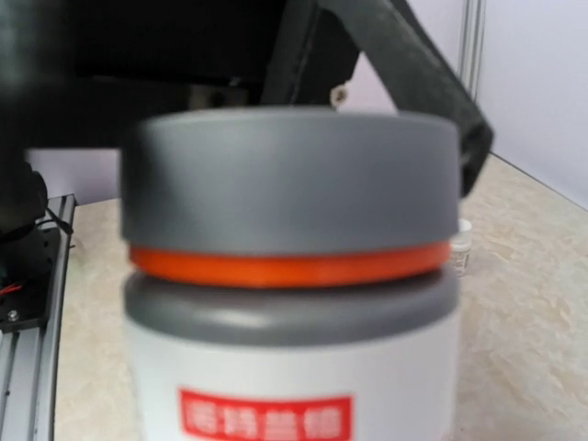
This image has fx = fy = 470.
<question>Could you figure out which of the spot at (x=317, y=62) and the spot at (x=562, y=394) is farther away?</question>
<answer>My answer is the spot at (x=562, y=394).</answer>
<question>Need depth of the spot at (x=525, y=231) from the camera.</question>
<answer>Looks like 57.7 centimetres.</answer>
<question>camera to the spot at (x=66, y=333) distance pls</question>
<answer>44.4 centimetres, roughly.</answer>
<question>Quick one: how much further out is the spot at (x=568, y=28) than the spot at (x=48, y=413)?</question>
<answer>Depth difference is 26.1 centimetres.</answer>
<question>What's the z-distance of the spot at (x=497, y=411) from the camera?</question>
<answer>About 34.8 centimetres.</answer>
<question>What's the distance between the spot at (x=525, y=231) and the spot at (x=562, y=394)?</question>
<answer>Roughly 27.1 centimetres.</answer>
